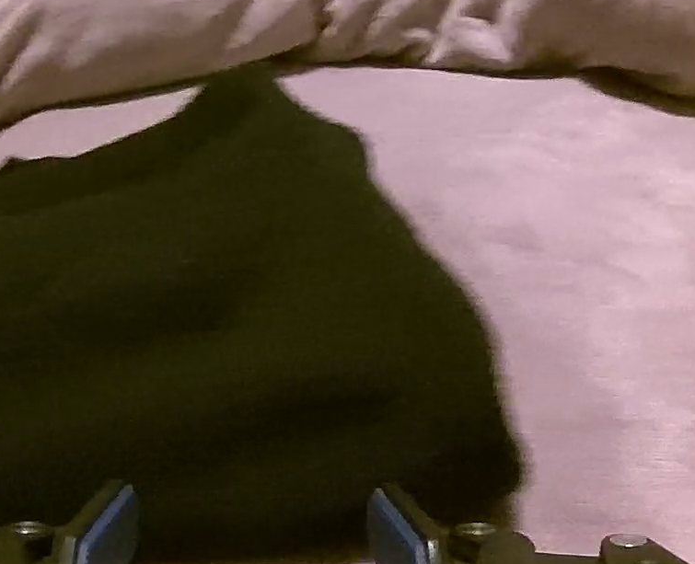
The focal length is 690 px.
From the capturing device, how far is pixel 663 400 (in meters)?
0.258

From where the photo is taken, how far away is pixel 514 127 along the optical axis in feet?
1.611

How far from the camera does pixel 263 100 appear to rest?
0.352m

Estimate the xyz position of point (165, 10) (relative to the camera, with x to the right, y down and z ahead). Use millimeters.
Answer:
(-151, -240, 555)

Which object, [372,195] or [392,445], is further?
[372,195]

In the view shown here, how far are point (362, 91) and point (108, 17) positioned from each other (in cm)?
22.8

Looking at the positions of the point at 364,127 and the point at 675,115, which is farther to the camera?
the point at 675,115

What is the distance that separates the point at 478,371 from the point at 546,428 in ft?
0.186

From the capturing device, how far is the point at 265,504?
18.7 cm

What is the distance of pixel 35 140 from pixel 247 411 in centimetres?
40.8

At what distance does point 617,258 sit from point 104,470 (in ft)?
0.927

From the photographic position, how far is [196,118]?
35.9 cm

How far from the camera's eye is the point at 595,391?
0.264m

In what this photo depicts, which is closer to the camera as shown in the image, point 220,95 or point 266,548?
point 266,548

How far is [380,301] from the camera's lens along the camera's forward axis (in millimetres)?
236

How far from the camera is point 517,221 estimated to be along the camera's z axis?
1.251 ft

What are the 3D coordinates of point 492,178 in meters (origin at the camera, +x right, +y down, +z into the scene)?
(0.092, -0.066, 0.425)
